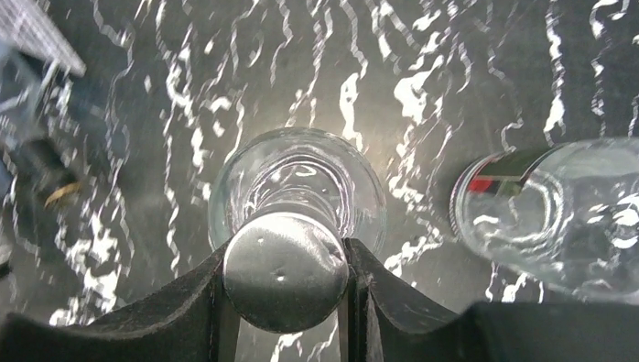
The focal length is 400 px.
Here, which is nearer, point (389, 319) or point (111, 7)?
point (389, 319)

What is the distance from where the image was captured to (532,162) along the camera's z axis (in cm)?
23.9

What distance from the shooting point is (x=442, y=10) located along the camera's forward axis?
0.34m

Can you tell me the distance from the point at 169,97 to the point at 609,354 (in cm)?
34.5

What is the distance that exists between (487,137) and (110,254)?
336mm

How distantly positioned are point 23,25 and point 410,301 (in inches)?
13.47

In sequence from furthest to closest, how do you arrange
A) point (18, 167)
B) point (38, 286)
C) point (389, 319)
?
point (38, 286)
point (18, 167)
point (389, 319)

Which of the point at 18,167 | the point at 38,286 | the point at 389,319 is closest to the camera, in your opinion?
the point at 389,319

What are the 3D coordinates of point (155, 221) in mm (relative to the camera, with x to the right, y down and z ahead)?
(-139, 34, 332)

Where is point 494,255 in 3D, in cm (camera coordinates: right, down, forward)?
(12.6, 5.4, 28.5)

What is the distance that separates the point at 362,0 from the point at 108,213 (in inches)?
10.92

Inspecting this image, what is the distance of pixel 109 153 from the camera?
0.33m

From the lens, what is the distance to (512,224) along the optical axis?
0.24 m

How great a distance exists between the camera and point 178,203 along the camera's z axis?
333mm

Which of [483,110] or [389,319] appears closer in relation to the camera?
[389,319]

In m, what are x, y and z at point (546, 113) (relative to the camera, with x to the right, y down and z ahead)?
(0.194, -0.058, 0.343)

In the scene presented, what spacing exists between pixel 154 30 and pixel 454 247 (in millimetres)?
312

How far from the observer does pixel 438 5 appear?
1.114ft

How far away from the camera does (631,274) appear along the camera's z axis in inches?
7.23

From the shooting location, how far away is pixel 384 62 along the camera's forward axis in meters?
0.34

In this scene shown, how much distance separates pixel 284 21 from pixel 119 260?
0.802 ft

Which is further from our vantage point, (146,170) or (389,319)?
(146,170)

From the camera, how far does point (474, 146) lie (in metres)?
0.34
